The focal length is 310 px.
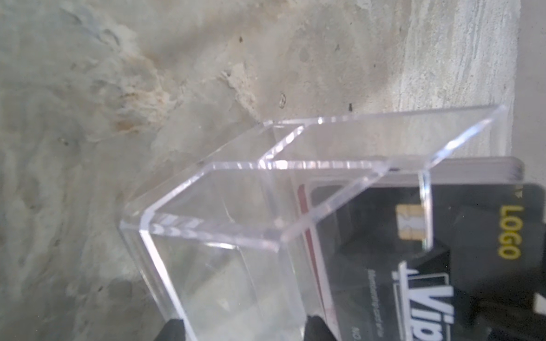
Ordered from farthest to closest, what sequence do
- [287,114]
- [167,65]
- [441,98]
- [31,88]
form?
1. [441,98]
2. [287,114]
3. [167,65]
4. [31,88]

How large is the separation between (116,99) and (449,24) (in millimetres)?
222

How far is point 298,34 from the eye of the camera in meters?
0.117

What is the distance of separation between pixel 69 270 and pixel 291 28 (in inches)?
3.98

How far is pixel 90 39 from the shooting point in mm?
70

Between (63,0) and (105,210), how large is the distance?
0.048 metres

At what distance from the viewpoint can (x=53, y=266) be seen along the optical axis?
0.237 feet

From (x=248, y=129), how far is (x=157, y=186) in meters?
0.036

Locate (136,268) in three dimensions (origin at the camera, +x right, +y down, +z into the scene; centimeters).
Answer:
(-3.9, 2.6, 8.7)

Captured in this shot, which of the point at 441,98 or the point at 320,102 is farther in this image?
the point at 441,98

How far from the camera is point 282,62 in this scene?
0.374ft

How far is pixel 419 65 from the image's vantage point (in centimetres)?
19.3

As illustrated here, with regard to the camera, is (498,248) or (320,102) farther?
(320,102)

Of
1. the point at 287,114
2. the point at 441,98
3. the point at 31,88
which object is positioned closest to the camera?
the point at 31,88

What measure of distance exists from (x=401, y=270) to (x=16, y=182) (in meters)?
0.100

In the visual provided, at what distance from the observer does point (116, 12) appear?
0.073 meters

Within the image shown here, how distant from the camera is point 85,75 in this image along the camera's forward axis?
0.231 ft

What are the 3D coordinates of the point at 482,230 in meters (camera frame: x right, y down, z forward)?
(0.058, 0.015, 0.094)

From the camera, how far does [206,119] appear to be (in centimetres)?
9.6

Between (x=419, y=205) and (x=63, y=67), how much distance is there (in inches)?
3.68

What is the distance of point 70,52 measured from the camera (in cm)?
6.7

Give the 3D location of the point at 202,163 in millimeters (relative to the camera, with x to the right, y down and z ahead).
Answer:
(-23, -2, 97)

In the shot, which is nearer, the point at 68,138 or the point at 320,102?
the point at 68,138
